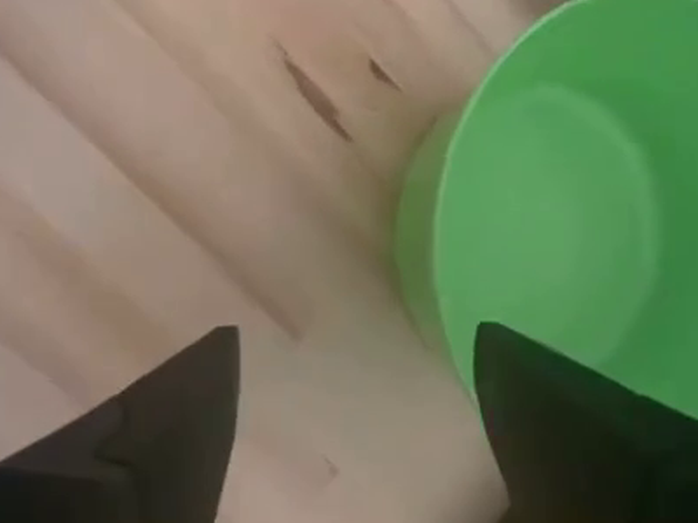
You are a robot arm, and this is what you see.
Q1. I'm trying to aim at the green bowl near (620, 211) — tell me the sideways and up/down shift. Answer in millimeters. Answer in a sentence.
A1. To center the green bowl near (620, 211) on the tool axis, the gripper moves 89 mm to the right and 4 mm up.

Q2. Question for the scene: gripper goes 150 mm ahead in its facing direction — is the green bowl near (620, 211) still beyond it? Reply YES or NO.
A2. NO

